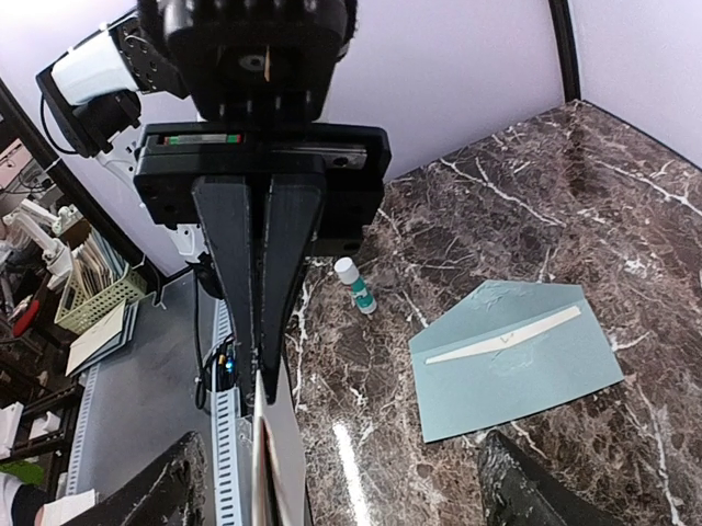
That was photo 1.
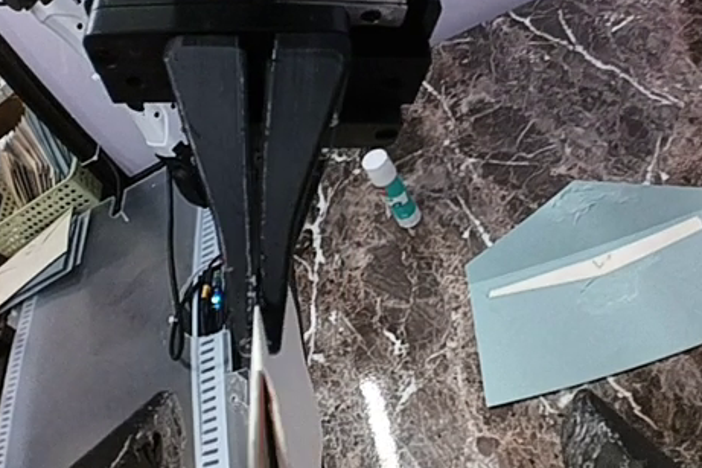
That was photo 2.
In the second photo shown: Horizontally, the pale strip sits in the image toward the right.
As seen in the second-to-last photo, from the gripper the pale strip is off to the right.
